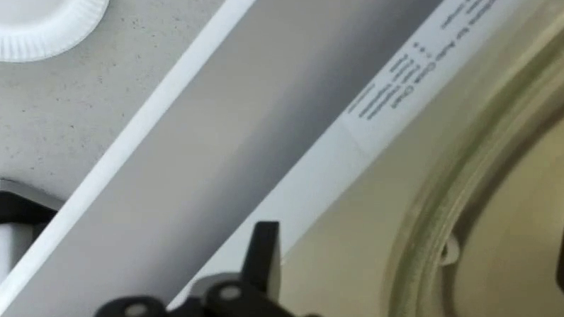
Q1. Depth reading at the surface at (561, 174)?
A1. 7.7in

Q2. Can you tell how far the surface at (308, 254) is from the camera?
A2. 7.2in

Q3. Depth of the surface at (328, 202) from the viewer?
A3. 6.9in

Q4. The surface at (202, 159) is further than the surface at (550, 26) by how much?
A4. 1.9in

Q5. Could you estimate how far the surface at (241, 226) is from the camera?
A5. 8.0in

